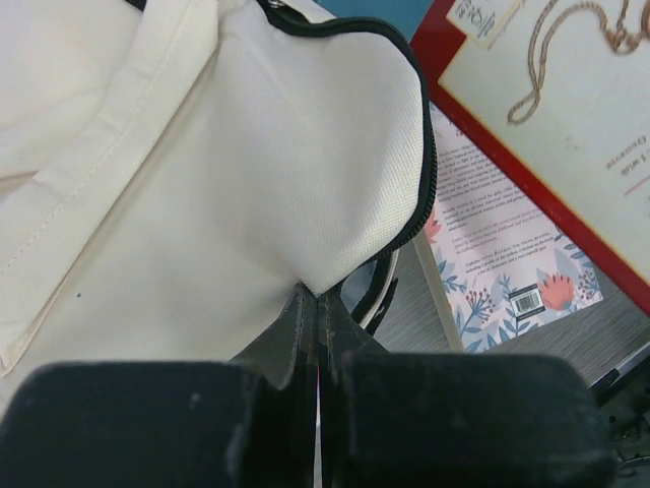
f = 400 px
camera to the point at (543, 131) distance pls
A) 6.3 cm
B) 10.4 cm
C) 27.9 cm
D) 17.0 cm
D
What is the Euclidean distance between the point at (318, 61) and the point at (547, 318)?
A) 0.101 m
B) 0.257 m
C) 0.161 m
B
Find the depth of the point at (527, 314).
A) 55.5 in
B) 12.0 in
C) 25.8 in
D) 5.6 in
B
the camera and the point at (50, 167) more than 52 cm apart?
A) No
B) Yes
A
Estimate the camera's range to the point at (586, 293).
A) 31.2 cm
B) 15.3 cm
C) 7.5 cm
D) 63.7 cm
A
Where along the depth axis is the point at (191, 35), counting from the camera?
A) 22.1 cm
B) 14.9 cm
A
